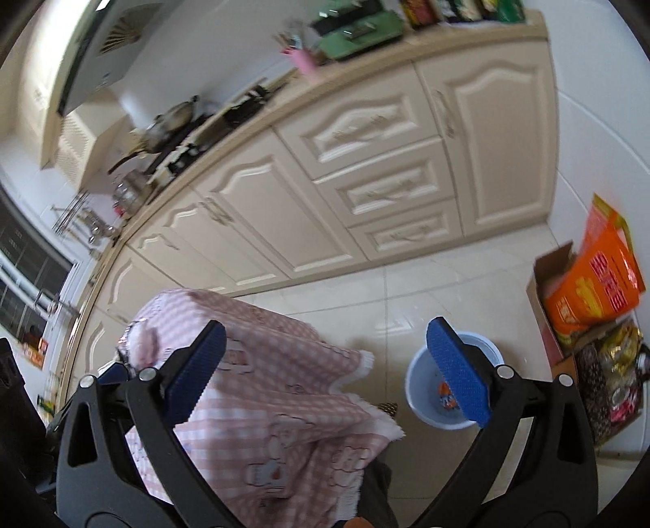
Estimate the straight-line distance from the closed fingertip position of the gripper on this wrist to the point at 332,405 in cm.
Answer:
28.3

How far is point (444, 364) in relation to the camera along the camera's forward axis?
9.2cm

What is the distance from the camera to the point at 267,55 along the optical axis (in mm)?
861

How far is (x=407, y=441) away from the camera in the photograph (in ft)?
2.022

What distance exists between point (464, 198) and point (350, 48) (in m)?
0.584

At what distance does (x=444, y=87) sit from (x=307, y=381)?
708 millimetres

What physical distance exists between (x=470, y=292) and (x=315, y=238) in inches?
24.93

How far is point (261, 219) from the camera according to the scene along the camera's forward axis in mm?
909

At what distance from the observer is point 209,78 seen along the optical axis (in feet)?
3.078

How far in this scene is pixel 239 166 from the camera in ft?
2.367

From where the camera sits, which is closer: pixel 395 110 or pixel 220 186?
pixel 395 110

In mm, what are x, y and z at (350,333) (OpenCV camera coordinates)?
(97, 340, 986)

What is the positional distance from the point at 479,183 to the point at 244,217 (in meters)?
0.831

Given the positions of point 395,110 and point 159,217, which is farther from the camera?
point 159,217

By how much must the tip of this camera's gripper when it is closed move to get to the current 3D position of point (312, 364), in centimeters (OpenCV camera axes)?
(-2.6, 16.0, 27.4)

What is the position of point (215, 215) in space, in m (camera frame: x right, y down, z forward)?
(-0.435, -0.139, 0.908)

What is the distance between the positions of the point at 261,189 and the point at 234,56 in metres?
0.743

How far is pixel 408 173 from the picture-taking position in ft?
2.258

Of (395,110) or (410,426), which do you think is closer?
(395,110)

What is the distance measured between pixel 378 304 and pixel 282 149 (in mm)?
698

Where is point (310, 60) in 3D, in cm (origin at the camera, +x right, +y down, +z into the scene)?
(-6.4, -73.3, 76.4)

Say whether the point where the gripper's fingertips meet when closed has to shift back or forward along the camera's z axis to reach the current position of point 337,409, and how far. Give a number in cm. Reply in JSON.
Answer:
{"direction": "forward", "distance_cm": 19.1}

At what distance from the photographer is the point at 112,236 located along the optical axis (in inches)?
55.85

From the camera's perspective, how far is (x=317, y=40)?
752mm

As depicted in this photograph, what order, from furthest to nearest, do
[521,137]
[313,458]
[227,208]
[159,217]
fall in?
1. [159,217]
2. [227,208]
3. [521,137]
4. [313,458]

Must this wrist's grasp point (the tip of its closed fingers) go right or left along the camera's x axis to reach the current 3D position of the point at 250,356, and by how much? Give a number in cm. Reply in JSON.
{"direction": "left", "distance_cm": 11.1}

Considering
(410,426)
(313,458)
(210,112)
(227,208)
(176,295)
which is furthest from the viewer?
(210,112)
